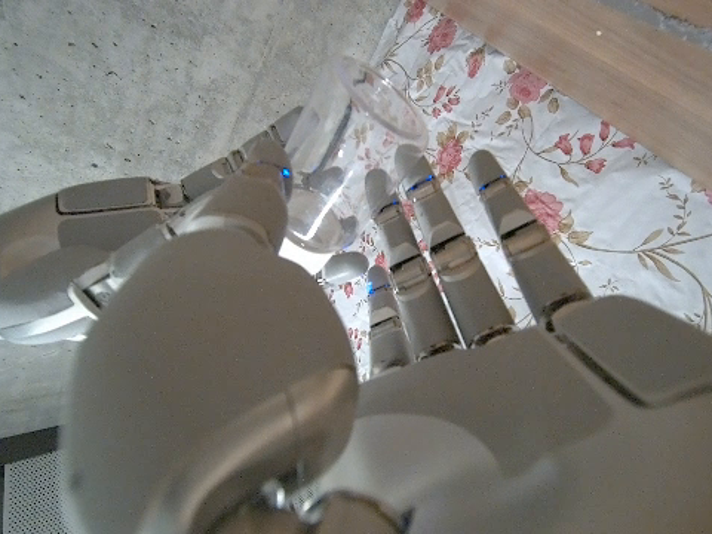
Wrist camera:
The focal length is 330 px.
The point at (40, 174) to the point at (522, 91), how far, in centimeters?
86.6 centimeters.

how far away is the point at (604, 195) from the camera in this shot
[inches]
16.1 inches.

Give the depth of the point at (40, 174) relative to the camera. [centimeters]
67.4 centimeters.

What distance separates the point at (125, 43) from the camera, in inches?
23.6 inches.

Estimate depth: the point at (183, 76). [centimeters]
67.0 centimeters.

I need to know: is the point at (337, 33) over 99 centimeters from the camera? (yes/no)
No.

